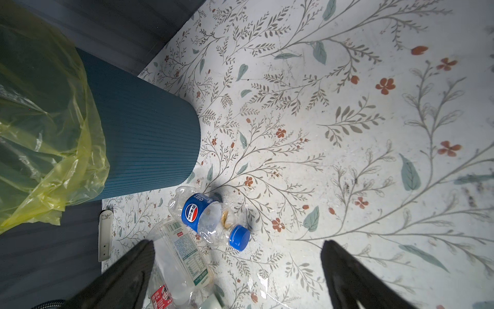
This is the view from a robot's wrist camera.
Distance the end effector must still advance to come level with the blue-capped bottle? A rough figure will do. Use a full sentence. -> Depth-wise, along the approach, the blue-capped bottle lies in front of the fingers by 141 mm.
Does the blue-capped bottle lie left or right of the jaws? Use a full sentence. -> In the photo, the blue-capped bottle is found to the left of the gripper.
